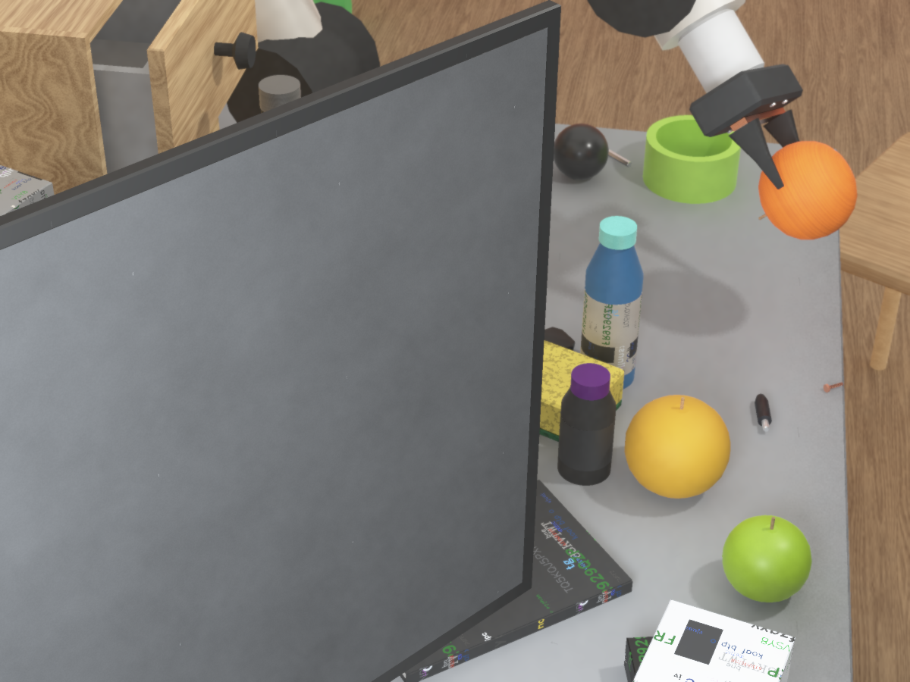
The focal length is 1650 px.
What is the distance between the camera and the bottle at 613,298?
a) 0.75m
b) 1.34m
b) 1.34m
How far from the camera would you say the plug at 763,411 is?
a) 0.29m
b) 0.14m
c) 1.36m
d) 0.63m
c) 1.36m
Need depth of the surface at 717,318 from the camera.
a) 0.98m
b) 1.48m
c) 2.23m
b) 1.48m
What's the distance from my viewpoint to the surface at 594,578?
a) 1.20m
b) 0.12m
c) 0.26m
d) 0.56m
a) 1.20m
For this photo, is the surface at 548,365 or the surface at 840,143 closer to the camera?
a) the surface at 840,143
b) the surface at 548,365
b) the surface at 548,365
Let me know the depth of the surface at 504,628.
a) 3.25m
b) 1.63m
c) 2.30m
d) 1.16m
d) 1.16m
How long would a straight line from the surface at 594,578 to the bottle at 613,298 be?
a) 0.17m
b) 0.25m
b) 0.25m
